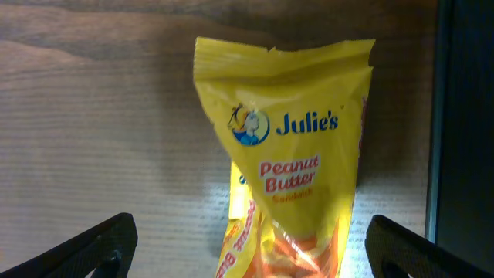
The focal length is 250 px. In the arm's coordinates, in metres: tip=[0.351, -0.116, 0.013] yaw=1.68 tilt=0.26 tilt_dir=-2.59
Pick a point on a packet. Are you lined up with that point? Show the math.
Packet: at (283, 99)
Going straight down, the gripper lands at: (248, 216)
Offset right in the image: about 0.011 m
Offset up in the image: about 0.049 m
Image right, in the arm's axes = (cos(yaw), sin(yaw)) = (cos(1.68), sin(1.68)) = (-0.109, 0.994)
Image up, in the arm's axes = (-sin(yaw), cos(yaw)) = (-0.994, -0.109)
Move = offset right * image right + offset up * image up = 0.011 * (-0.109, 0.994) + 0.049 * (-0.994, -0.109) = (-0.050, 0.006) m
Goal = tip + move = (0.351, -0.116) + (-0.050, 0.006) = (0.301, -0.110) m
Distance to move = sqrt((-0.050)^2 + 0.006^2) = 0.050 m
Lined up (within 0.02 m)? 0.050 >= 0.02, so no
